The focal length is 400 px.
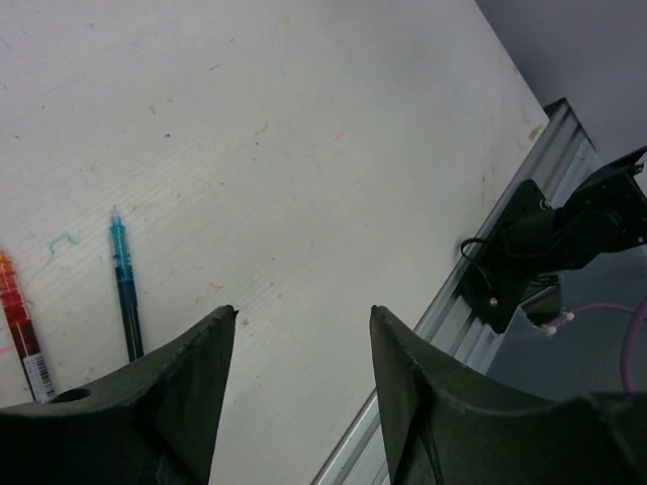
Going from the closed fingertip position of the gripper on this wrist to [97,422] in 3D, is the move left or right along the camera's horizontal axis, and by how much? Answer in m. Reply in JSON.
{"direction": "left", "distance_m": 0.025}

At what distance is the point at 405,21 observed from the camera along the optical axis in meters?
0.435

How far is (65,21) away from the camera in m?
0.253

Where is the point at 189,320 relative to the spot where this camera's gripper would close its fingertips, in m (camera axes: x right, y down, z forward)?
(-0.083, 0.025, 0.108)

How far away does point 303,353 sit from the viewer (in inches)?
11.54

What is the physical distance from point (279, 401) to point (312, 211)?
0.480 ft

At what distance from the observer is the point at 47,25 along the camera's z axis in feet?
0.810

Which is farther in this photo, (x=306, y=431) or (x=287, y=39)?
(x=287, y=39)

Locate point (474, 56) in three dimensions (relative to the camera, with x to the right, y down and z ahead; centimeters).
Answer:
(18.3, -23.9, 49.3)

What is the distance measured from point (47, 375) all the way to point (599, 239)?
0.400 m

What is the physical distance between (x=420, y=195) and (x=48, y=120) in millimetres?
304

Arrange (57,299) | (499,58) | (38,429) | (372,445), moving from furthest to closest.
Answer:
1. (499,58)
2. (372,445)
3. (57,299)
4. (38,429)

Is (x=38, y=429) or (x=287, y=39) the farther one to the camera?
(x=287, y=39)

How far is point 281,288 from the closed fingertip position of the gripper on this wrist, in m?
0.149

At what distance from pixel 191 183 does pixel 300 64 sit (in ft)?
0.506

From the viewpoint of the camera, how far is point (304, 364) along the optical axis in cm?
29.2

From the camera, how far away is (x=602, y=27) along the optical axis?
50.5 centimetres

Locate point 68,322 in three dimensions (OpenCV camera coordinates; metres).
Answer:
(-0.149, 0.044, 0.222)

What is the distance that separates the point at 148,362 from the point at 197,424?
22mm

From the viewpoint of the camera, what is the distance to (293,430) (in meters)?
0.277

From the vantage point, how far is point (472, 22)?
0.508 metres

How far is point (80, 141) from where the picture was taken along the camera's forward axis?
244 millimetres

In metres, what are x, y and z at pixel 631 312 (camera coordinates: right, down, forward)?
(0.430, 0.096, 0.555)

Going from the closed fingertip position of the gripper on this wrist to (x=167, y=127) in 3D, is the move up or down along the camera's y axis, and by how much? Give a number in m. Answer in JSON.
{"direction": "up", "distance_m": 0.107}

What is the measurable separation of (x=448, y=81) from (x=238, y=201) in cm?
30.5

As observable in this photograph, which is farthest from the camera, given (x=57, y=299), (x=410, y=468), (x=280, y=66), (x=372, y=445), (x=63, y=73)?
(x=280, y=66)

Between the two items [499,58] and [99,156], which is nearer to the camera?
[99,156]
